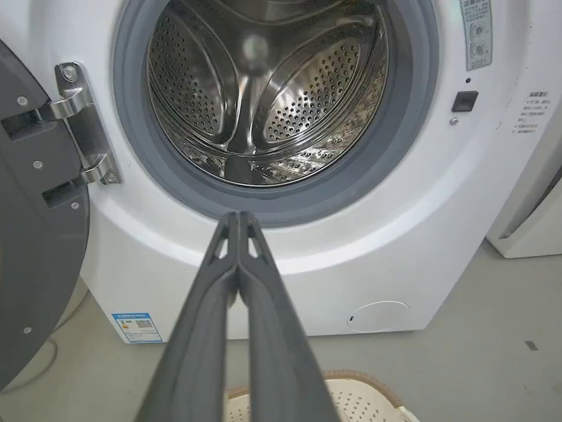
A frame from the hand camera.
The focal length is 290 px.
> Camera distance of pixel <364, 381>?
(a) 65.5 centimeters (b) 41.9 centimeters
(b)
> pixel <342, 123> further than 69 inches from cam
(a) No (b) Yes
(a)
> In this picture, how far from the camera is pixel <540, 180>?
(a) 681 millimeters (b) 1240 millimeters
(a)
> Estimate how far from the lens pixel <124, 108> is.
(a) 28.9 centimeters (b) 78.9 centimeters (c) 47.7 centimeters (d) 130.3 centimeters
(a)
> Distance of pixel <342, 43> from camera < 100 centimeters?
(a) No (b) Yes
(b)
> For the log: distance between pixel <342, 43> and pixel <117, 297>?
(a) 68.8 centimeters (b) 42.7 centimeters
(a)
